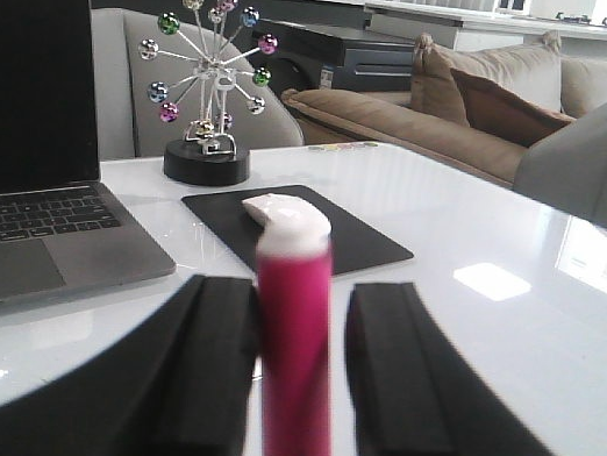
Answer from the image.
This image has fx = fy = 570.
Let me know the depth of the spot at (x=279, y=450).
(A) 5.4 cm
(B) 12.0 cm
(C) 8.0 cm
B
What is the distance between the camera and the spot at (x=329, y=166)?
(A) 78.7 cm
(B) 158.6 cm
(C) 39.0 cm
A
Estimate how far the spot at (x=197, y=169) lies from the spot at (x=492, y=26) in the physical scene.
(A) 90.0 cm
(B) 21.5 cm
(C) 184.2 cm
(D) 43.9 cm
C
Depth to the spot at (x=197, y=169), please.
(A) 30.1 cm
(B) 6.4 cm
(C) 13.9 cm
(D) 65.3 cm
D
Camera-to-spot at (x=387, y=30) range?
(A) 507.0 cm
(B) 236.2 cm
(C) 1088.6 cm
(D) 2337.1 cm
B
Which of the spot at (x=498, y=432) and the spot at (x=492, y=26) is at the front, depth-wise?
(A) the spot at (x=492, y=26)
(B) the spot at (x=498, y=432)
B
